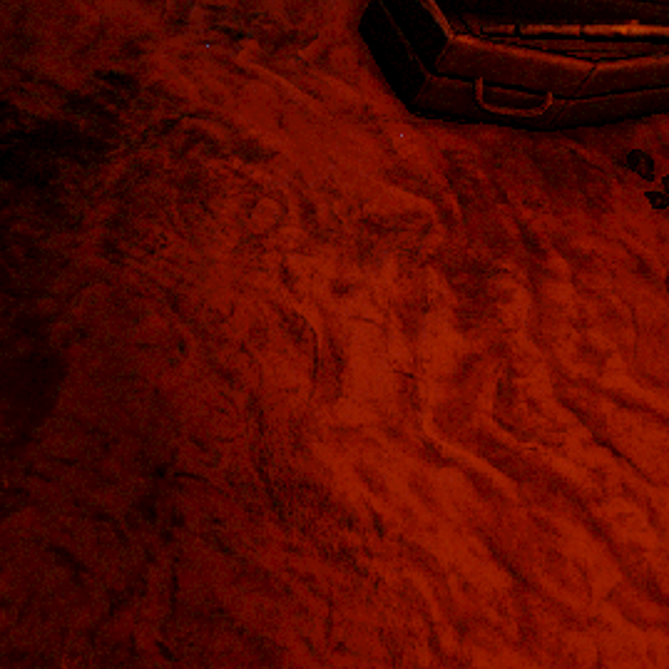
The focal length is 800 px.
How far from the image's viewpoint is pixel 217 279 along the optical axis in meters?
2.09

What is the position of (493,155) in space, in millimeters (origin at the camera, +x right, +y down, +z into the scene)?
(580, -664, 2846)

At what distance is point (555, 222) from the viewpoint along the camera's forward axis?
2.75m

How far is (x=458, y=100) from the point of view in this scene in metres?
2.77

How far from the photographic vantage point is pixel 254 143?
2429 millimetres

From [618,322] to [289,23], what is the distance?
1557 millimetres

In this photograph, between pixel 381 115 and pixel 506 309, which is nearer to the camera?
pixel 506 309

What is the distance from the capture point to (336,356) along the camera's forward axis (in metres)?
2.13

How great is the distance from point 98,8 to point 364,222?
1.13m

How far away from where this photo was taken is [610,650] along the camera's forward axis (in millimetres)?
1960

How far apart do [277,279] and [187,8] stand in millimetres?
1168

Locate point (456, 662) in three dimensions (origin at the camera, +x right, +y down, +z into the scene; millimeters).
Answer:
(259, 684, 1797)

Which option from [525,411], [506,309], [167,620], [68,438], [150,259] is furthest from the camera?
[506,309]

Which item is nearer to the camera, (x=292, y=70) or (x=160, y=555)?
(x=160, y=555)

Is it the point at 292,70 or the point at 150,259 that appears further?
the point at 292,70

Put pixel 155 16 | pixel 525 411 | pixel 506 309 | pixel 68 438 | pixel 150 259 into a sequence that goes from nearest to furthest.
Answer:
pixel 68 438
pixel 150 259
pixel 525 411
pixel 506 309
pixel 155 16

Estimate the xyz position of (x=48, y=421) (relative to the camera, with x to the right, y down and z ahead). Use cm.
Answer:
(-62, 18, 175)

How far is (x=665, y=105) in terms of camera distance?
3.35 metres

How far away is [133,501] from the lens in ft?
5.68

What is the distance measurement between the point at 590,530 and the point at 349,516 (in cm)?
67

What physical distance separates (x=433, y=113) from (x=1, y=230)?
156cm

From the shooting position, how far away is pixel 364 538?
6.16 feet

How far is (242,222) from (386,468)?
0.80 meters
